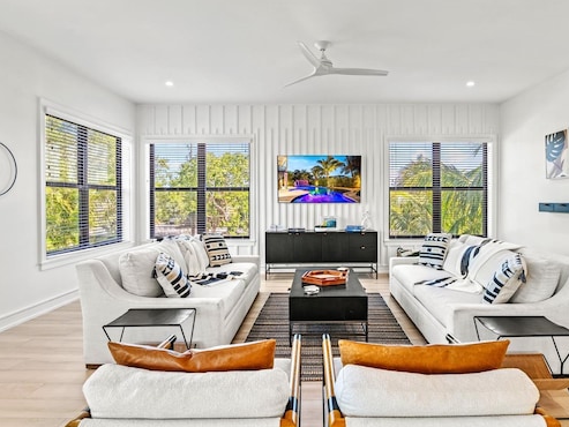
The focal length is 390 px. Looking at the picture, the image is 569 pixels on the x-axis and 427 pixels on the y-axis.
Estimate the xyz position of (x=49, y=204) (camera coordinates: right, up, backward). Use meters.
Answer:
(-2.72, 0.11, -4.80)

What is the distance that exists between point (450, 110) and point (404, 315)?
3.98 meters

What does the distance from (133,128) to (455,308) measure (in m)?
5.86

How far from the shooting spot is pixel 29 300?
4364 mm

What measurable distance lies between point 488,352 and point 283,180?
552 cm

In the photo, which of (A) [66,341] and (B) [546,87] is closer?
(A) [66,341]

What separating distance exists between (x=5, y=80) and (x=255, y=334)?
3.45 meters

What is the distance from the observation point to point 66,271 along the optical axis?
5.00 meters

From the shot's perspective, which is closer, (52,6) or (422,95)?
(52,6)

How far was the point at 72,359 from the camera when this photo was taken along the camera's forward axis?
321cm

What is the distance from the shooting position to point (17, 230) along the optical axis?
166 inches

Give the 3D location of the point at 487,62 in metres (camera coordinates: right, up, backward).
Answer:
(2.38, 1.76, -4.41)

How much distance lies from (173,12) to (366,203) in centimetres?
425

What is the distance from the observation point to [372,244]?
6135 millimetres

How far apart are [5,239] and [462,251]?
4552mm

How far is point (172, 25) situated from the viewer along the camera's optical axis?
11.9 ft

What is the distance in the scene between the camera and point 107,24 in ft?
12.0

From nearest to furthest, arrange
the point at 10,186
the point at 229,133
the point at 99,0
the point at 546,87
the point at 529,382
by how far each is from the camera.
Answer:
1. the point at 529,382
2. the point at 99,0
3. the point at 10,186
4. the point at 546,87
5. the point at 229,133

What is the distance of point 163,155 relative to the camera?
6.98m

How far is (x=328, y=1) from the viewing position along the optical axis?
3.09 metres

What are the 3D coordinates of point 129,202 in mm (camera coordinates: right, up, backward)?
(-2530, 186, -6697)

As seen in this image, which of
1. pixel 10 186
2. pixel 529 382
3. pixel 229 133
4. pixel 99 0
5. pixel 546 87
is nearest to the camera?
pixel 529 382

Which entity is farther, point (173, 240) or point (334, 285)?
point (173, 240)
